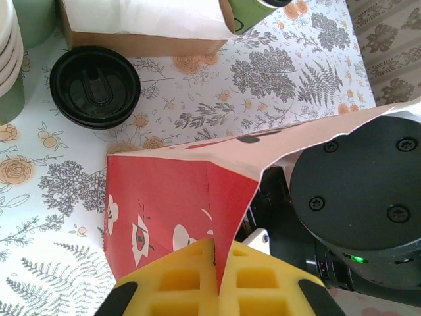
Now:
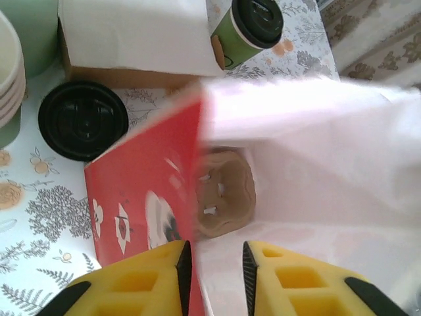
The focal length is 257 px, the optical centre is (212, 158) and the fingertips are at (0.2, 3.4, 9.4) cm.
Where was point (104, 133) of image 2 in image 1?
[115, 103]
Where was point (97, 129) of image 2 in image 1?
[110, 98]
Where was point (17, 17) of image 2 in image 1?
out of view
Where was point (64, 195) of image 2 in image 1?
[74, 170]
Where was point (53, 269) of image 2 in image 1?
[69, 243]
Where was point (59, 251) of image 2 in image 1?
[74, 225]
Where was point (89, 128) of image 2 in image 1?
[102, 97]
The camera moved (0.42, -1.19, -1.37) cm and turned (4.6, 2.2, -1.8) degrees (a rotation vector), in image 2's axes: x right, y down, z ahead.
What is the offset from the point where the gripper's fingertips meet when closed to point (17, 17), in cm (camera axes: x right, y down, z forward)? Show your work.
In image 1: out of view, so can't triangulate
Estimated depth ≈ 21.1 cm
Right of the camera ≈ -16.2 cm
Down from the camera ≈ -11.7 cm
From the fingertips = (right, down, depth) - fingertips = (-16.2, -11.7, 21.1) - (0.2, 3.4, 9.4) = (-16.4, -15.1, 11.7) cm
Between the fingers? no
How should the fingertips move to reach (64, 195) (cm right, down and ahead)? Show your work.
In image 1: (74, 170)
Lens distortion: small
With the camera's turn undone = (74, 170) rotated by (-4.6, -2.2, 1.8) degrees = (59, 187)
Parallax in y = 187 - 195 = -8 px, too small to triangulate
Estimated depth ≈ 29.0 cm
Right of the camera ≈ -17.0 cm
Down from the camera ≈ 4.3 cm
From the fingertips = (right, down, depth) - fingertips = (-17.0, 4.3, 29.0) - (0.2, 3.4, 9.4) = (-17.2, 0.9, 19.6) cm
Between the fingers? no
